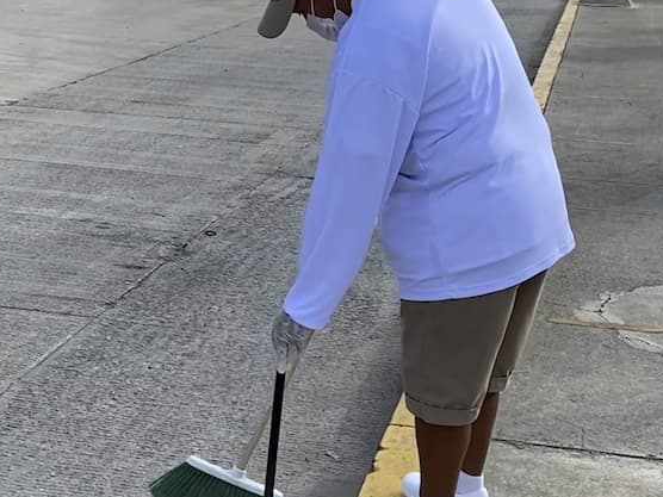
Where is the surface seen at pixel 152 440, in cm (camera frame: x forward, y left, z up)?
(401, 58, -62)

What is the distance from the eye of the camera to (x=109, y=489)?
3693 millimetres

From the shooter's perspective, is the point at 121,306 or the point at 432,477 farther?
the point at 121,306

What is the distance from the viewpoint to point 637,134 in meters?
8.64

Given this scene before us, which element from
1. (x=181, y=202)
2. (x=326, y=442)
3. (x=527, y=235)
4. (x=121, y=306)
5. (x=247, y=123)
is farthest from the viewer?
(x=247, y=123)

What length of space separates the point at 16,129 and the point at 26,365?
406 centimetres

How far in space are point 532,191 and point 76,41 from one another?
10.2m

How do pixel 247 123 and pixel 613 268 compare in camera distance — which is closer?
pixel 613 268

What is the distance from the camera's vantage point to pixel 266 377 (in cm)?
456

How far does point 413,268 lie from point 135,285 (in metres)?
2.82

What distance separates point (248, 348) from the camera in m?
4.81

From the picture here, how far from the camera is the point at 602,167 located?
7.64m

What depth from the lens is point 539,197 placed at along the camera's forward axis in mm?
2846

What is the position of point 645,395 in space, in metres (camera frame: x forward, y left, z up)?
(4.25, -1.07, -0.50)

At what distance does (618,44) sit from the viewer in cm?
1321

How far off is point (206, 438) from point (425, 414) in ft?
4.19

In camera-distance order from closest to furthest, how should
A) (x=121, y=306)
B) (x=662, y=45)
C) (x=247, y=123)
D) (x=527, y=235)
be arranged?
(x=527, y=235), (x=121, y=306), (x=247, y=123), (x=662, y=45)

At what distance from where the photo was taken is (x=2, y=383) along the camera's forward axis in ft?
14.4

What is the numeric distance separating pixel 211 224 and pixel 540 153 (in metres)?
3.66

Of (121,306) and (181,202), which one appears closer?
(121,306)

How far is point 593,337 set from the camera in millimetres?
4792

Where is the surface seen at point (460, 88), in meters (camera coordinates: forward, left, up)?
(2.68, -0.28, 0.34)

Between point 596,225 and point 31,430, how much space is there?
336 cm
